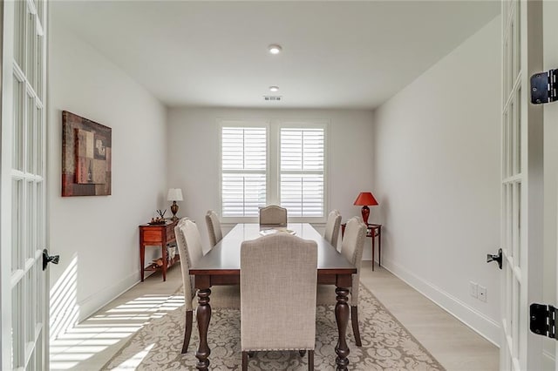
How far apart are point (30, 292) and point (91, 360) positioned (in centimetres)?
139

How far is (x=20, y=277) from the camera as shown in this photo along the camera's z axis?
1.00 meters

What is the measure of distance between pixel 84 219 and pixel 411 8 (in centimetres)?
338

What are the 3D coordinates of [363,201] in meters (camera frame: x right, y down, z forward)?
(1.31, 0.25, 4.57)

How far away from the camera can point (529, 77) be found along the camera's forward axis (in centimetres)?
86

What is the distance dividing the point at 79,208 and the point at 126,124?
130 cm

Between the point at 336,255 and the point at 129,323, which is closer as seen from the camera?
the point at 336,255

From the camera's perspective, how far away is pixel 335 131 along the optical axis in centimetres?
520

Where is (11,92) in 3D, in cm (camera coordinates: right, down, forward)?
(-78, -27, 86)

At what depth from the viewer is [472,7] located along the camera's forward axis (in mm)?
2227

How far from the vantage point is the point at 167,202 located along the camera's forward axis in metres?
4.97

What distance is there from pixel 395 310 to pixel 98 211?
323 cm

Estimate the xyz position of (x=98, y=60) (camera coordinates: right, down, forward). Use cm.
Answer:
(-184, -128, 299)

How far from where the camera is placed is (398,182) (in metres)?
4.22

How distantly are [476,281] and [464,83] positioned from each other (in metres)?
1.83

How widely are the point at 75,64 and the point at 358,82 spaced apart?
3.12 meters

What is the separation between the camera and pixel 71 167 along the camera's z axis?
264 centimetres

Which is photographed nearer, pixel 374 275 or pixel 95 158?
pixel 95 158

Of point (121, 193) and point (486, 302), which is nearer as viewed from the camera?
point (486, 302)

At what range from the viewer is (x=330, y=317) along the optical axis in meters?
2.82

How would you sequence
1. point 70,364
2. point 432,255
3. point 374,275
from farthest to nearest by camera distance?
point 374,275, point 432,255, point 70,364

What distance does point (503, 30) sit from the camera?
4.45 feet

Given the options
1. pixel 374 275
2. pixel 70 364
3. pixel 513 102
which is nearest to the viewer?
pixel 513 102
